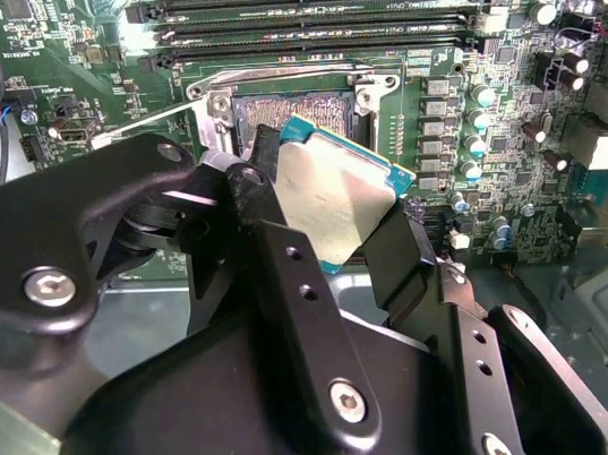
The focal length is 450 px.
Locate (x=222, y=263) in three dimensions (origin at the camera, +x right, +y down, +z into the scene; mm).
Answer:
(-19, 8, 104)

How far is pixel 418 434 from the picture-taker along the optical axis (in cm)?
7.3

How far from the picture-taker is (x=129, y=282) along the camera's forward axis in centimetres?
28.6

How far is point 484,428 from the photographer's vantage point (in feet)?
0.23

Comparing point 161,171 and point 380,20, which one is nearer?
point 161,171

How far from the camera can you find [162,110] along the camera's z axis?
8.66 inches

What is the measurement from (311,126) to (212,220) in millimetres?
44

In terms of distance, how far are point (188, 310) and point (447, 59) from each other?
0.642ft

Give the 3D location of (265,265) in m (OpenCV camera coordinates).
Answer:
(-0.007, 0.007, 0.084)

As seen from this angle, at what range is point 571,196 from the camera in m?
0.25

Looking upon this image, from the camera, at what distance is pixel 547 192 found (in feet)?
0.81

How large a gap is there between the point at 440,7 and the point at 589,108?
0.297 ft

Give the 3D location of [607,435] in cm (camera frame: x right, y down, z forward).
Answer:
(5.4, 3.7, 8.1)

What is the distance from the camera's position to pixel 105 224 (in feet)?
0.28

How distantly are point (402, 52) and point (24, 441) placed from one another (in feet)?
0.66

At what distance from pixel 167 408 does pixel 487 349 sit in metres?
0.06

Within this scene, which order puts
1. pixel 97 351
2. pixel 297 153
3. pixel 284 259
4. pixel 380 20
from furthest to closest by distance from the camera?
pixel 97 351 → pixel 380 20 → pixel 297 153 → pixel 284 259

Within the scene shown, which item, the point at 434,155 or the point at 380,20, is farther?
the point at 434,155

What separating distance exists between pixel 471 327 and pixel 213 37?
0.547 ft

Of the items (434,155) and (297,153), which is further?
(434,155)

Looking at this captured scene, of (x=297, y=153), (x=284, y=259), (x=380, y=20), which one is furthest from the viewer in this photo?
(x=380, y=20)

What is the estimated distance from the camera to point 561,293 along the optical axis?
23.8cm

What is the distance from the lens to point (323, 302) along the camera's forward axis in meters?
0.08
